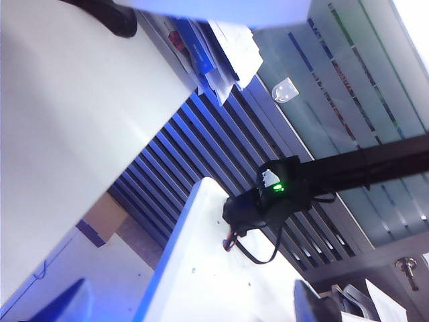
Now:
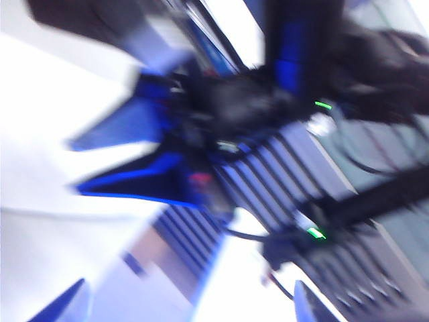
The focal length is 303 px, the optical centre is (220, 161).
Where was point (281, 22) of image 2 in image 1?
moved
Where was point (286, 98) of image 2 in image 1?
moved
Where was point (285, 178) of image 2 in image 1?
[249, 145]
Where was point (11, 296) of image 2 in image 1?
out of view
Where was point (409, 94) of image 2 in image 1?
moved
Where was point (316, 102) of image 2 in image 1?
moved
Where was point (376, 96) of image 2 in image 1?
moved
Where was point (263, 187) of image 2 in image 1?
[227, 155]
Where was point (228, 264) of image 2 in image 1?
[193, 231]
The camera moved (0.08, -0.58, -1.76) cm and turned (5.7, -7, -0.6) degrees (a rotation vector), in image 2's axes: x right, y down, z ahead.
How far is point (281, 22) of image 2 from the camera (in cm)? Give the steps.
Match in image 1: it moved, so can't triangulate
Depth by eye ≈ 19.2 cm
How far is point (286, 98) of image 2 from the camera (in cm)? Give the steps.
Match in image 1: it moved, so can't triangulate
Depth by eye ≈ 22.5 cm
